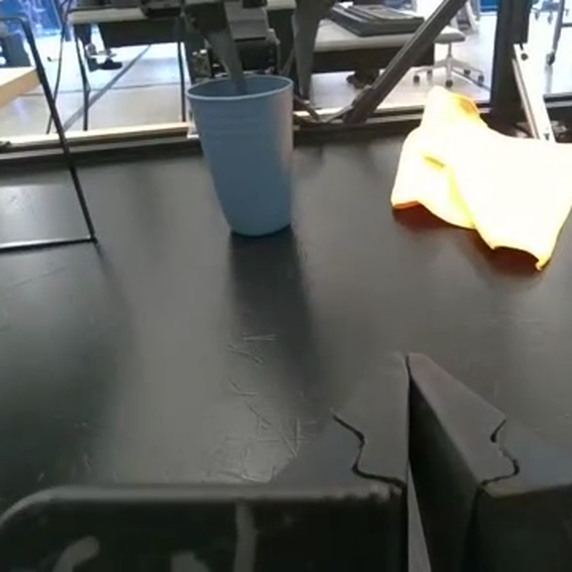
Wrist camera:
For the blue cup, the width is 7 cm.
